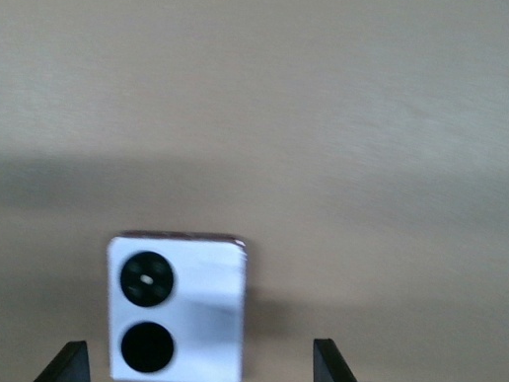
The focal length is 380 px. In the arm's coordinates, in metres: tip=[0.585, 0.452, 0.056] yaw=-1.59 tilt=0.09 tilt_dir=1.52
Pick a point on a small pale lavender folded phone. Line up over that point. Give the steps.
Small pale lavender folded phone: pixel (177, 310)
Going straight down, the gripper lands at: (213, 308)
Gap right in the picture ≈ -0.020 m
Gap up in the picture ≈ -0.001 m
Picture right, in the arm's axes = (cos(yaw), sin(yaw)) = (cos(-1.59), sin(-1.59)) = (-0.019, -1.000)
Picture up, in the arm's axes = (-sin(yaw), cos(yaw)) = (1.000, -0.019)
Move = gap right × picture right + gap up × picture up = -0.020 × (-0.019, -1.000) + (-0.001) × (1.000, -0.019) = (-0.001, 0.020) m
New position = tip + move = (0.585, 0.452) + (-0.001, 0.020) = (0.584, 0.472) m
Length of the move = √((-0.001)² + 0.020²) = 0.02002 m
Lined up already (within 0.02 m)? 0.02002 ≥ 0.02, so no
